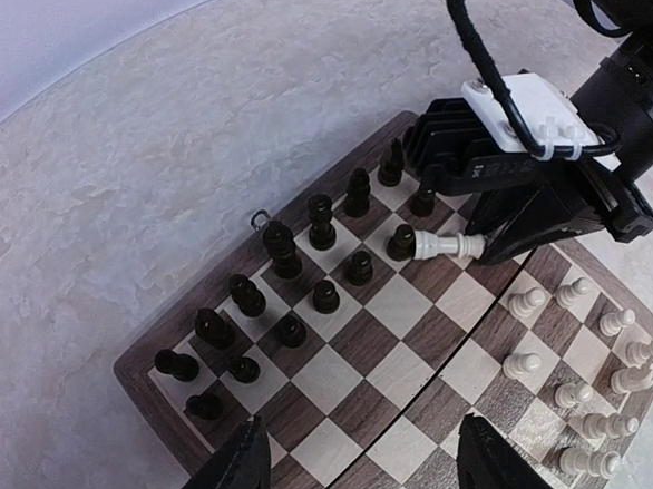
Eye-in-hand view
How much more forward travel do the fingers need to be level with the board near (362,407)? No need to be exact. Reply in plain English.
0.08m or so.
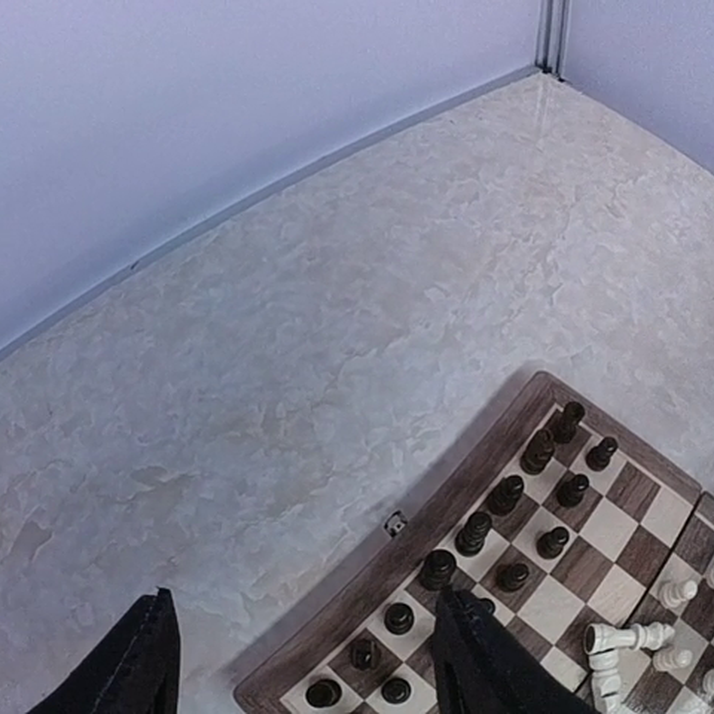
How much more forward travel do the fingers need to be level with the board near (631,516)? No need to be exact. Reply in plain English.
0.13m or so.
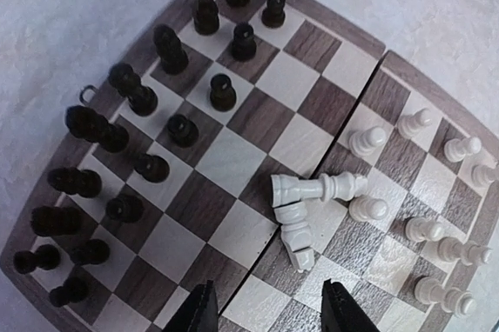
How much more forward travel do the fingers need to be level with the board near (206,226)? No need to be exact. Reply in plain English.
0.07m or so.
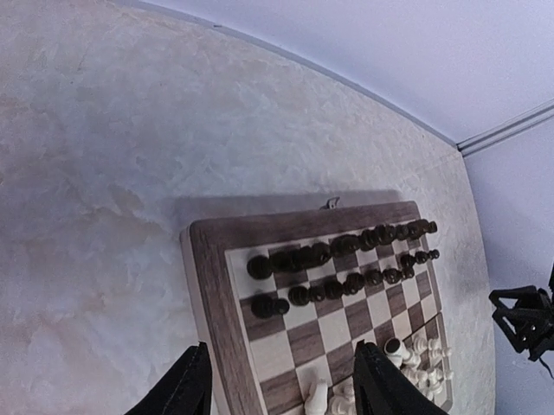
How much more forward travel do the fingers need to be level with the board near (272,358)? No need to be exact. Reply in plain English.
0.06m or so.
